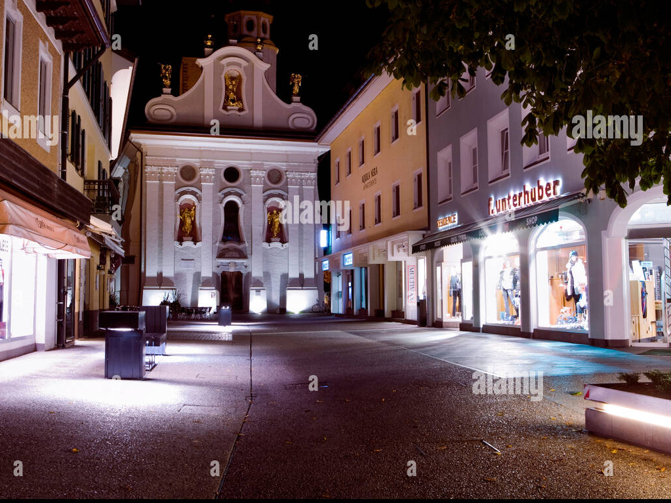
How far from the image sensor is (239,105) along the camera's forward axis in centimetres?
4671

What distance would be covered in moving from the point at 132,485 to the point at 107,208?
1834 cm

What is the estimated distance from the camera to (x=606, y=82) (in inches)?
224

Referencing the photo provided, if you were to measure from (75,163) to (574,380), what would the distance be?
13.9 m

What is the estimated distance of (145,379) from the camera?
34.1 ft

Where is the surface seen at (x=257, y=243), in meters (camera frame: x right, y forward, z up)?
(-5.21, 45.89, 0.53)

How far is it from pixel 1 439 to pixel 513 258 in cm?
1577

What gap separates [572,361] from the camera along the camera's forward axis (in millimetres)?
12417

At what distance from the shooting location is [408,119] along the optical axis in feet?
90.6

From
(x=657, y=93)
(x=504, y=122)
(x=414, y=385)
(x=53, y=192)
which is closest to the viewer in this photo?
(x=657, y=93)

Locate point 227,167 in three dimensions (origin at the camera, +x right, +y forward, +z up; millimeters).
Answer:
(-7306, 46330, 5667)

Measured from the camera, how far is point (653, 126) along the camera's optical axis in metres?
6.30

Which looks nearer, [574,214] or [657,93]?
[657,93]

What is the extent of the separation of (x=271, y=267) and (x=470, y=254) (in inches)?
1018

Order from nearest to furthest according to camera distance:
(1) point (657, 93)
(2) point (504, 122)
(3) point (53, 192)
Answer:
(1) point (657, 93), (3) point (53, 192), (2) point (504, 122)

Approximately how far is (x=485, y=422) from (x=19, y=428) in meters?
4.54

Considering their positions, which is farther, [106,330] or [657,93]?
[106,330]

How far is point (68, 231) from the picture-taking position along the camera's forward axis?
13820 millimetres

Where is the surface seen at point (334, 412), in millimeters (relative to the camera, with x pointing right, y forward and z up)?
(-17, 7899, -1832)

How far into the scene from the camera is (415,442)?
6193 mm

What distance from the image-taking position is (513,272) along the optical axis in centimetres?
1944

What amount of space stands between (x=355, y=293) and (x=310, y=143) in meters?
13.9
